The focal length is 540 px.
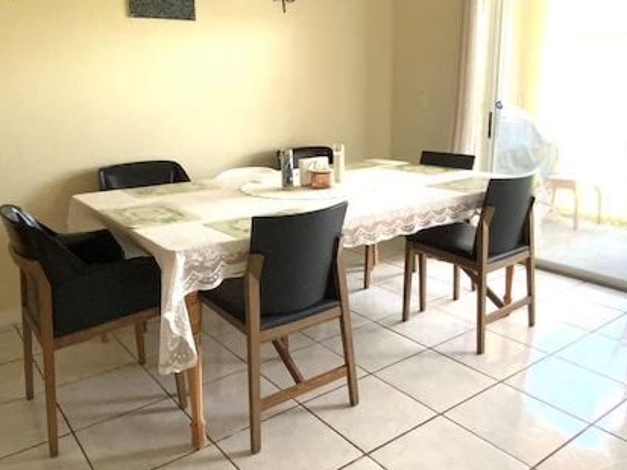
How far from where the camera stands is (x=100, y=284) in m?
1.91

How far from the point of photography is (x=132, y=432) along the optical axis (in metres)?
2.02

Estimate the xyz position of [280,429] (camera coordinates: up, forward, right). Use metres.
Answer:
(-0.72, 2.03, -0.12)

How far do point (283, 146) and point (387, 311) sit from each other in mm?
1445

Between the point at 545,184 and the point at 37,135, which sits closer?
the point at 37,135

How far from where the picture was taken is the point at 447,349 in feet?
8.52

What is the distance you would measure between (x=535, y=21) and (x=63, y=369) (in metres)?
3.54

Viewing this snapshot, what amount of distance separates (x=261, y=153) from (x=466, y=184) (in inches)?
60.1

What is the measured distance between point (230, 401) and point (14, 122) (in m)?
1.81

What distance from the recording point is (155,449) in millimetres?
1926

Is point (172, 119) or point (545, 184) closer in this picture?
point (172, 119)

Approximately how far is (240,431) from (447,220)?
1272 millimetres

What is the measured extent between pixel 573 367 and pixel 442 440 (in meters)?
0.84

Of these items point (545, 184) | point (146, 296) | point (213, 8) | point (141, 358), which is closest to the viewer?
point (146, 296)

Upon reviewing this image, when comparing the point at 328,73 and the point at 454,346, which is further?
the point at 328,73

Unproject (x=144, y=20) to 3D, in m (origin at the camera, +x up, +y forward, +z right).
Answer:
(1.23, 3.00, -0.96)

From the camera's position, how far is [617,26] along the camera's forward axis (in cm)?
319

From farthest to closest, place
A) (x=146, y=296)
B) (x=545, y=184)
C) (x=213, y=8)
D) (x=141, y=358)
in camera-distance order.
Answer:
(x=545, y=184) → (x=213, y=8) → (x=141, y=358) → (x=146, y=296)

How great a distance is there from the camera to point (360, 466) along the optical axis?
1.84 m

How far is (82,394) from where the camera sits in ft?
7.40

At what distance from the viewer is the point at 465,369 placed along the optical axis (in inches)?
95.2

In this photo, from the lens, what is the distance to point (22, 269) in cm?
187

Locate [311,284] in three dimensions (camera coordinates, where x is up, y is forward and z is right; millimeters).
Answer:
(-175, 1946, -6)
